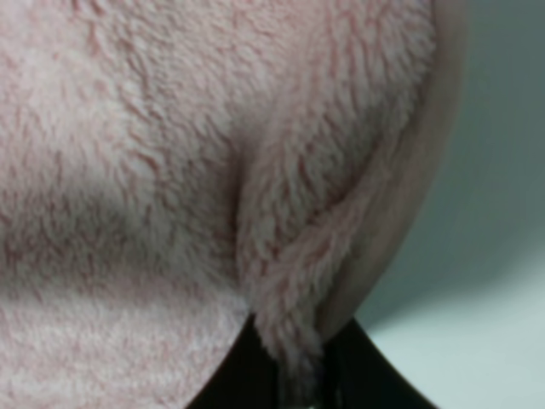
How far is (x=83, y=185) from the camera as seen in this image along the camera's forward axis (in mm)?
108

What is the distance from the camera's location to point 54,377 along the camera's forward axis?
5.04 inches

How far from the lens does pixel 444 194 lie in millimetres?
117

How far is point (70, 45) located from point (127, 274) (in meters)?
0.049

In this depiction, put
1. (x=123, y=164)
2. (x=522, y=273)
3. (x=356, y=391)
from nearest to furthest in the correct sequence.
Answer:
1. (x=356, y=391)
2. (x=123, y=164)
3. (x=522, y=273)

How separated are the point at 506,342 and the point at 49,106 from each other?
4.80 inches

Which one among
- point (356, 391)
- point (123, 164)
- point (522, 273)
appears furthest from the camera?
point (522, 273)

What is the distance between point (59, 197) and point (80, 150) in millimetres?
12

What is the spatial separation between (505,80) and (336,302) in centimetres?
5.6

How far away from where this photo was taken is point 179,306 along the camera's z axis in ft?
0.383

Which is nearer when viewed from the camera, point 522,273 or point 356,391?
point 356,391

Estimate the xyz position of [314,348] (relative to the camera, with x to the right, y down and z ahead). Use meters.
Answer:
(0.007, 0.026, 0.095)

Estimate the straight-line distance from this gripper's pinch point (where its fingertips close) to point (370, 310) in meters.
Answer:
0.021

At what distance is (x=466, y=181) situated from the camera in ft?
0.378

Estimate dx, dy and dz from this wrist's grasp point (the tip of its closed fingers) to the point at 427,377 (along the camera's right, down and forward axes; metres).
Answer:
(0.036, 0.015, 0.014)

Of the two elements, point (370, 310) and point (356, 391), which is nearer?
point (356, 391)

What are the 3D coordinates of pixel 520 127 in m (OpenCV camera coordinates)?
(0.051, -0.017, 0.110)

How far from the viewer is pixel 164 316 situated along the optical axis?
118 mm

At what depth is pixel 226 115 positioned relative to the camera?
0.334 feet

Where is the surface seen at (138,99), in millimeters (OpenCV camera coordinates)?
(-27, -21, 100)

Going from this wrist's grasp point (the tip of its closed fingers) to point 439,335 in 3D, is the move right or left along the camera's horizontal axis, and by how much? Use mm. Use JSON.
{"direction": "right", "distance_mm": 38}

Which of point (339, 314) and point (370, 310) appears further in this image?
point (370, 310)

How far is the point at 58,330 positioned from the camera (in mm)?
121

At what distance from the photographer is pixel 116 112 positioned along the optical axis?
10.1cm

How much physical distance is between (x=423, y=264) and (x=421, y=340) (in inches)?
0.88
